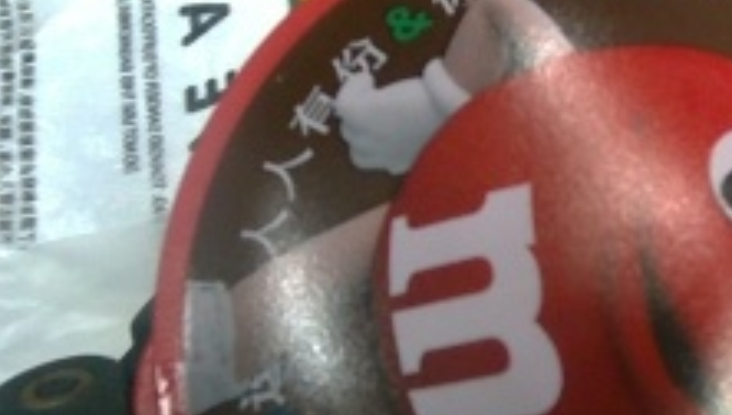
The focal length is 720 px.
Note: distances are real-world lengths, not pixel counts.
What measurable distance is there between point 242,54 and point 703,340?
184mm

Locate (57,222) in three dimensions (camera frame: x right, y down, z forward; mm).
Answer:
(-78, 4, 202)

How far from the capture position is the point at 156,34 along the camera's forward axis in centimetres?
21.4

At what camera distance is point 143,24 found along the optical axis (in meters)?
0.215

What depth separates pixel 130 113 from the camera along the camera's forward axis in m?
0.208

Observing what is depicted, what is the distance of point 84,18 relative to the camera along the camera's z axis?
0.217 m

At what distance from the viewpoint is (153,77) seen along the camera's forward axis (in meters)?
0.210

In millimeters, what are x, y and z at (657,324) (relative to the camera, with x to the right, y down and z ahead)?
(18, 7, 43)

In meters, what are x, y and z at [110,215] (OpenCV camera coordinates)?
(-0.065, 0.002, 0.201)

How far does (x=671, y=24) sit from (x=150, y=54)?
0.609ft

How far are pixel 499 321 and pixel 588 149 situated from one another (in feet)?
0.042

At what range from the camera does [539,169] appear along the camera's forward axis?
0.047 metres

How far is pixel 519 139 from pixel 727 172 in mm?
14

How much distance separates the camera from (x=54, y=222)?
202mm

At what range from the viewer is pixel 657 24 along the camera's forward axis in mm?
48

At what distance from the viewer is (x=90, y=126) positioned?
0.208 meters
